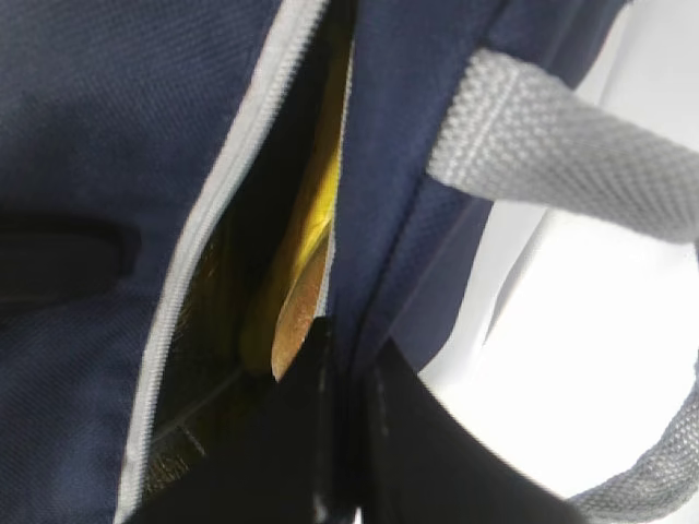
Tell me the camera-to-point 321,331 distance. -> approx. 109mm
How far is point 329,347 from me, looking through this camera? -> approx. 102mm
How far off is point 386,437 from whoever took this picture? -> approx. 74mm
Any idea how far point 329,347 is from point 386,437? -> approx. 30mm
